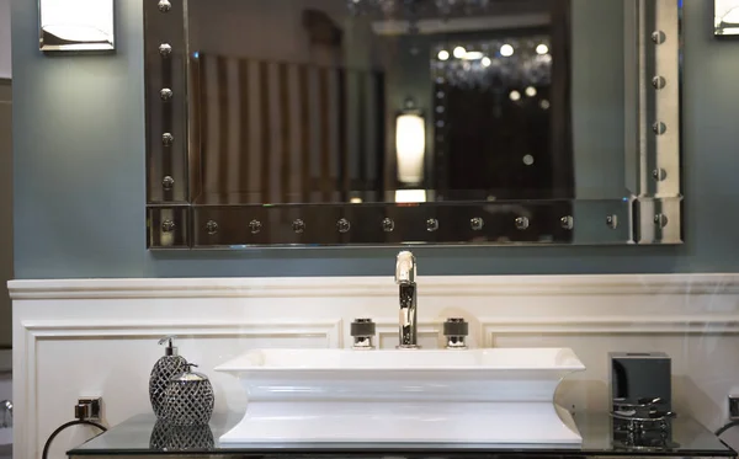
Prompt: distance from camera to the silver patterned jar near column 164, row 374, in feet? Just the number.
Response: 9.8

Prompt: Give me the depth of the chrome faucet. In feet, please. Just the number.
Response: 9.8

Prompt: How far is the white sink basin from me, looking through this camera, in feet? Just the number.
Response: 8.8

